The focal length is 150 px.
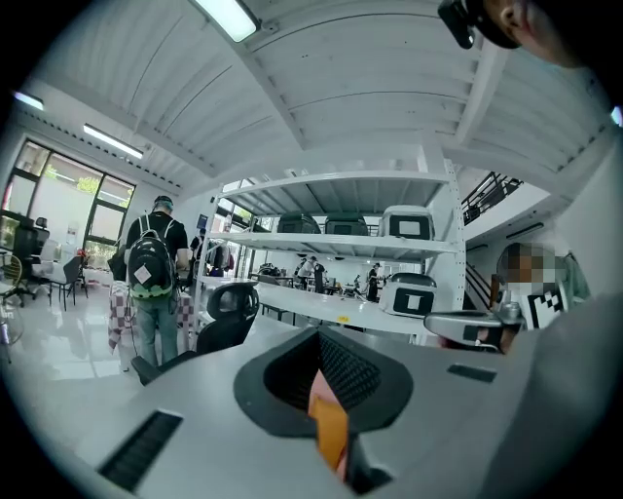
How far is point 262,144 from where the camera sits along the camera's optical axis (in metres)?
1.64

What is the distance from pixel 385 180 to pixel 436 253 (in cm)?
53.2

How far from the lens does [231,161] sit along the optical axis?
1.96 metres

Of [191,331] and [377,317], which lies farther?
[191,331]

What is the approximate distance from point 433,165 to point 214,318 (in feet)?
5.90

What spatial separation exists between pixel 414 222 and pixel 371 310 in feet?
1.85

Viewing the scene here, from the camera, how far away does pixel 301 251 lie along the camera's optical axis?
4.743ft

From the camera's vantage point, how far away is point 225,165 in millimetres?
2047

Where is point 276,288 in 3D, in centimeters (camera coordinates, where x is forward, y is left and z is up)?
(124.4, 31.9, -34.0)

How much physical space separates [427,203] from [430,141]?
75.3 centimetres

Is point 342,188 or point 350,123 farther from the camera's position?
point 350,123

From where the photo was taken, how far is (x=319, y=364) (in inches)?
3.75

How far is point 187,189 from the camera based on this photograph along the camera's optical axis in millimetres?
2616

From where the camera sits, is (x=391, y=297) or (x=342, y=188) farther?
(x=342, y=188)

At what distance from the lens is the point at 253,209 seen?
1.52 meters

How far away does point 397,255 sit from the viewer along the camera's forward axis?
1005mm

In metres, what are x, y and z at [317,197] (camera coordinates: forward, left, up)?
(1.124, -0.036, 0.422)
